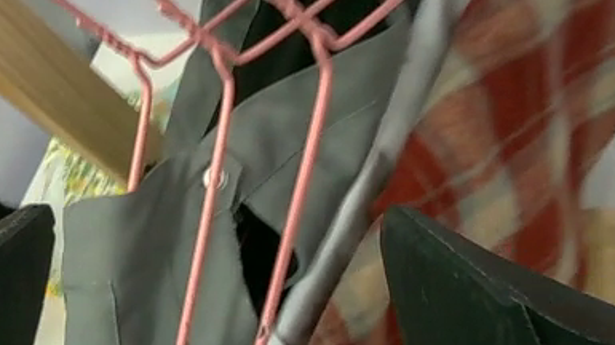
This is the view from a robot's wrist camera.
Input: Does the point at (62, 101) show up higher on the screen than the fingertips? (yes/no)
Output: Yes
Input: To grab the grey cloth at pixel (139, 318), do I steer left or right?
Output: Left
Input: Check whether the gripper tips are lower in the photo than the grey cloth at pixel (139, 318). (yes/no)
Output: No
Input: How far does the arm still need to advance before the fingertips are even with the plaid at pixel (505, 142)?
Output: 124 mm
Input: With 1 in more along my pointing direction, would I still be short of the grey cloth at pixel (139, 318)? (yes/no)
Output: Yes
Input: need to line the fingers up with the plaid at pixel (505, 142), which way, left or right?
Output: Right
